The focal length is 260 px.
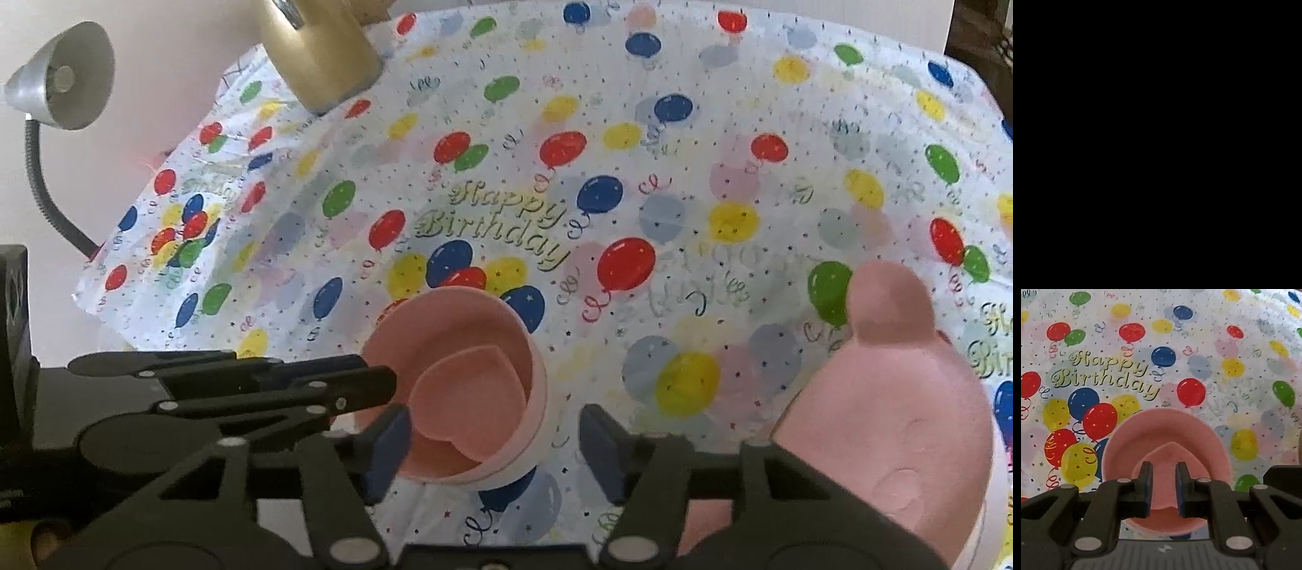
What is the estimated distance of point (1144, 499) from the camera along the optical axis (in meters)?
0.10

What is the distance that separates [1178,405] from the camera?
354 millimetres

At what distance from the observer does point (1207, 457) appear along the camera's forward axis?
0.25 m

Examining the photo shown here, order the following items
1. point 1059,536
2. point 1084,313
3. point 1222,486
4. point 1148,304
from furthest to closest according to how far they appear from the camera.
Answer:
point 1148,304 > point 1084,313 > point 1222,486 > point 1059,536

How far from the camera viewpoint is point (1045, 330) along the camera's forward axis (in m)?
0.38

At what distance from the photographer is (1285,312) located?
0.54 meters

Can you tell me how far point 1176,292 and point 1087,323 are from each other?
0.21 meters

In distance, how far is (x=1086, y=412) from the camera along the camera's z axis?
0.33 m

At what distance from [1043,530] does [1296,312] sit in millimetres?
709

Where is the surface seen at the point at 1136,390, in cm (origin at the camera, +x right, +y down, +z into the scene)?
(-3.6, -5.4, 35.5)

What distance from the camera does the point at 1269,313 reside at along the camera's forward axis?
52.1 centimetres

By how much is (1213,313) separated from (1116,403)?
29.4cm

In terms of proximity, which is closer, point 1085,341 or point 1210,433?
point 1210,433

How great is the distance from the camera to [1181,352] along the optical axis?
403mm

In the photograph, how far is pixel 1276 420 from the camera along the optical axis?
37.0cm

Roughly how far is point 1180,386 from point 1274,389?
16.5 cm

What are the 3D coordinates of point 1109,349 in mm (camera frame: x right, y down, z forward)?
(-82, -125, 385)

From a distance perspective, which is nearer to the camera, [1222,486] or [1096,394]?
[1222,486]

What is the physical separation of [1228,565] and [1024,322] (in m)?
0.48

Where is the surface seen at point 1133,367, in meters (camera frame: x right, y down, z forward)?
(-0.041, -0.092, 0.374)

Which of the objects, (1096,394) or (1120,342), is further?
(1120,342)

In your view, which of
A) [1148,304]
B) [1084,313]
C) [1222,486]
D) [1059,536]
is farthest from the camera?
[1148,304]

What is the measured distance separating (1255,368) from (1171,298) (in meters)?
0.23
